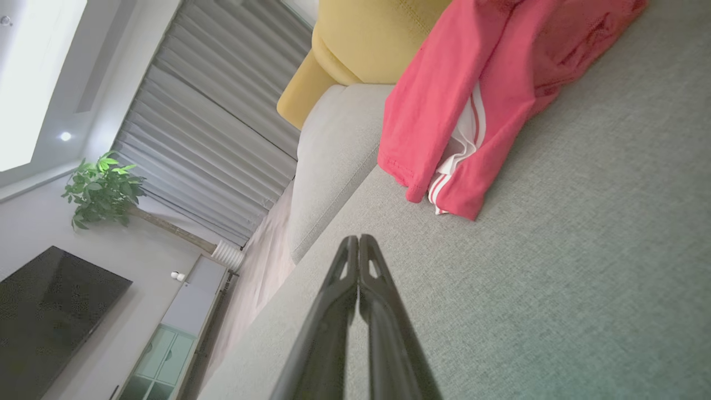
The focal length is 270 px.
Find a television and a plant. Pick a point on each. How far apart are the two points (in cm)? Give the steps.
Television: pixel (50, 311), depth ~ 195.7 cm
Plant: pixel (100, 189), depth ~ 281.3 cm
Offset across the image ~ 109.0 cm
Depth offset = 281.3 - 195.7 = 85.6 cm
Distance = sqrt(offset across the image**2 + depth offset**2) = sqrt(109.0**2 + 85.6**2) = 138.6 cm
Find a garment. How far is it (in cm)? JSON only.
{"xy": [472, 94], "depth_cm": 21.1}
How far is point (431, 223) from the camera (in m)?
0.239
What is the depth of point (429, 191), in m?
0.241
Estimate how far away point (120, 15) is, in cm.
258.0
